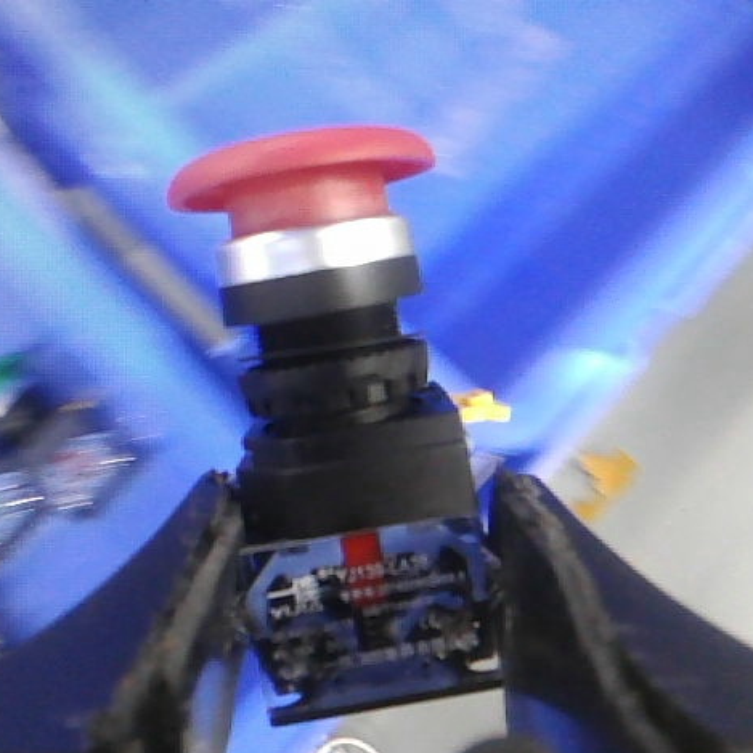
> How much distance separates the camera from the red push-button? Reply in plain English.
The red push-button sits 106 mm from the camera.
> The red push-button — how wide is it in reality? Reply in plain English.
The true width of the red push-button is 12 mm.
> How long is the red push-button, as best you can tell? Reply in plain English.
The actual length of the red push-button is close to 38 mm.
